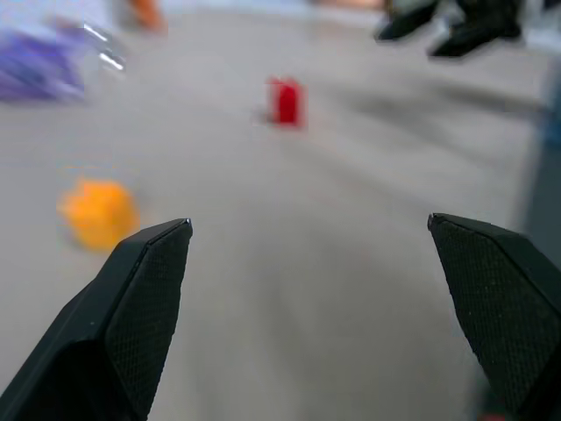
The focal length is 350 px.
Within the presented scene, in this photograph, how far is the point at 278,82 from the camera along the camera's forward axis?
0.33 meters

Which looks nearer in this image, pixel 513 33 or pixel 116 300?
pixel 116 300

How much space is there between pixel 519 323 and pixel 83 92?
19.26 inches

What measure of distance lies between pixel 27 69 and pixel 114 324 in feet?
1.49

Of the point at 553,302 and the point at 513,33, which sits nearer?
the point at 553,302

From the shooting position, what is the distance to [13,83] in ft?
1.31

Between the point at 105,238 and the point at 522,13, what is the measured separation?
1.216ft

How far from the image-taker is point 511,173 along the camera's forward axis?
0.30 m

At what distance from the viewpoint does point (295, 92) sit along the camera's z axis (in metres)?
0.33

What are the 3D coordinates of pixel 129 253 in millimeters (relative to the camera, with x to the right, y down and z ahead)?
(-32, 9, 72)

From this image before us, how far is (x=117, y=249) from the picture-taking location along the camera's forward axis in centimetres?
7.4

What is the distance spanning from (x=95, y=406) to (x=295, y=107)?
316mm

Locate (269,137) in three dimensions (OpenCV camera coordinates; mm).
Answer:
(-11, -74, 341)

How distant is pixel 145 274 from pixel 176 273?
1.9 centimetres

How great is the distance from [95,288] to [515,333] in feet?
0.26

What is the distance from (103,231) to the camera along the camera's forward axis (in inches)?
8.34

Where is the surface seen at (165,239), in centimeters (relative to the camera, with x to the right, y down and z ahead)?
(-2.7, 0.7, 8.2)

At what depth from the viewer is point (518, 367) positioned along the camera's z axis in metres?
0.07

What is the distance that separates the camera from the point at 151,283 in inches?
2.81

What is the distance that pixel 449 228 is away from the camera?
92 mm
